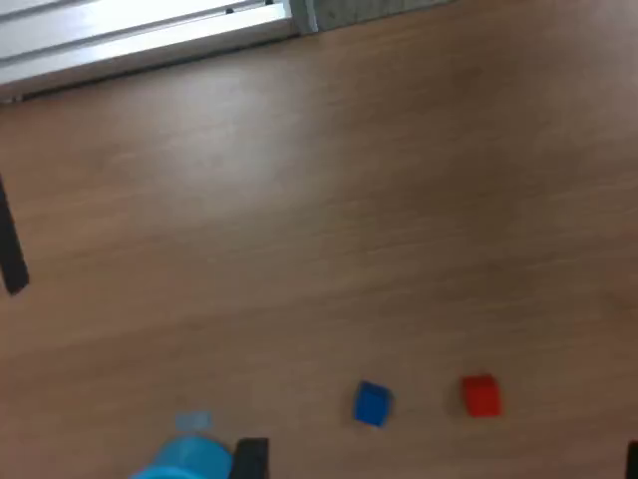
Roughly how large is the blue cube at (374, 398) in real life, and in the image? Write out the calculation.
Actual size ≈ 3.4 cm
Edges: (367, 423), (378, 385)
Apparent size = √((378 − 367)² + (423 − 385)²) = 40 px
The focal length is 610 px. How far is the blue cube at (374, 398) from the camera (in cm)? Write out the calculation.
Distance = focal length × actual size / apparent size = 610 × 3.4 / 40 = 51.9 cm
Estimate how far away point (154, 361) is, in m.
0.541
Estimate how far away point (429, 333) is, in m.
0.521
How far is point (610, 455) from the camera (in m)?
0.523
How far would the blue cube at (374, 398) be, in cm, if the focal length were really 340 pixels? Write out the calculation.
Distance = focal length × actual size / apparent size = 340 × 3.4 / 40 = 28.9 cm
